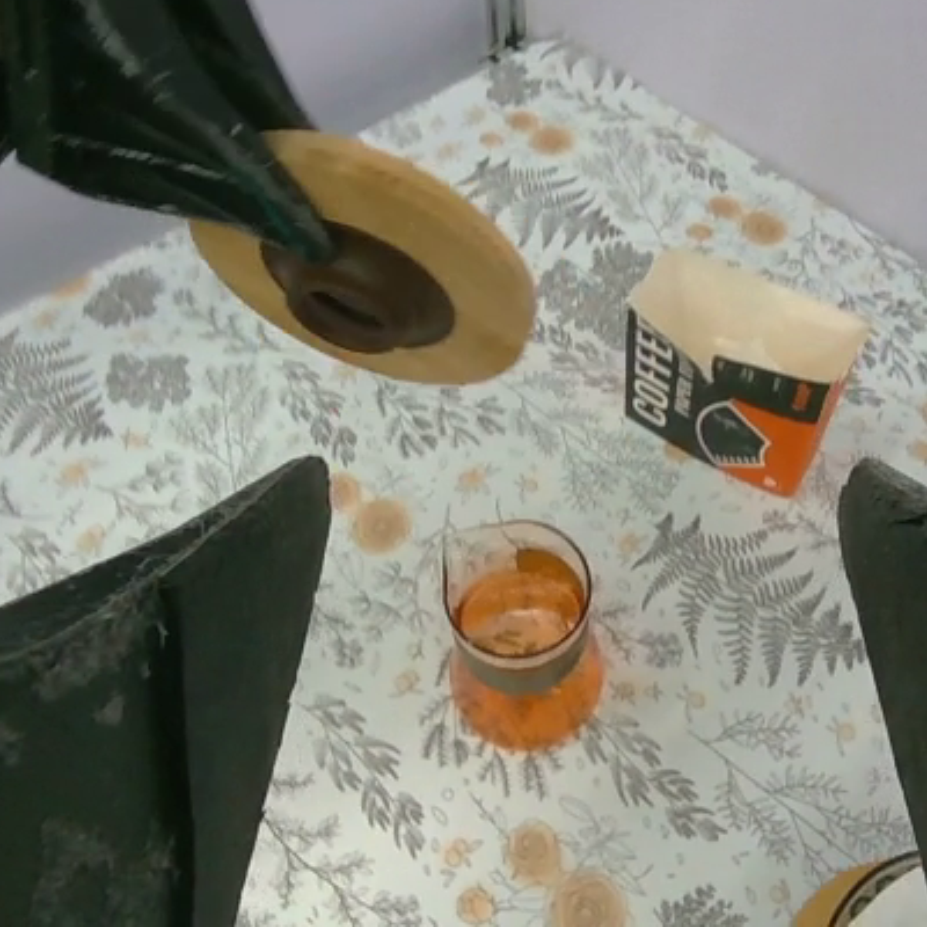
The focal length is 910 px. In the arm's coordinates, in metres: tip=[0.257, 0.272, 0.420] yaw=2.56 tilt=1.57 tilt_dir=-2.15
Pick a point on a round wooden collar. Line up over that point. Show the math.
Round wooden collar: pixel (425, 300)
Going straight down, the gripper lands at: (564, 907)
Offset right in the image ~ -0.047 m
Offset up in the image ~ 0.121 m
Image right, in the arm's axes = (cos(yaw), sin(yaw)) = (cos(2.56), sin(2.56)) = (-0.836, 0.549)
Image up, in the arm's axes = (-sin(yaw), cos(yaw)) = (-0.549, -0.836)
Move = offset right * image right + offset up * image up = -0.047 * (-0.836, 0.549) + 0.121 * (-0.549, -0.836) = (-0.027, -0.127) m
Goal = tip + move = (0.257, 0.272) + (-0.027, -0.127) = (0.230, 0.145) m
Distance to move = sqrt((-0.027)**2 + (-0.127)**2) = 0.130 m
Lined up to begin with (within 0.02 m)? 0.130 >= 0.02, so no
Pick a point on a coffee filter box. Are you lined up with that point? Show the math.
Coffee filter box: pixel (740, 360)
Going straight down, the gripper lands at: (564, 907)
Offset right in the image ~ 0.098 m
Offset up in the image ~ 0.255 m
Image right, in the arm's axes = (cos(yaw), sin(yaw)) = (cos(2.56), sin(2.56)) = (-0.836, 0.549)
Image up, in the arm's axes = (-sin(yaw), cos(yaw)) = (-0.549, -0.836)
Move = offset right * image right + offset up * image up = 0.098 * (-0.836, 0.549) + 0.255 * (-0.549, -0.836) = (-0.222, -0.159) m
Goal = tip + move = (0.257, 0.272) + (-0.222, -0.159) = (0.035, 0.113) m
Distance to move = sqrt((-0.222)**2 + (-0.159)**2) = 0.273 m
Lined up (within 0.02 m)? 0.273 >= 0.02, so no
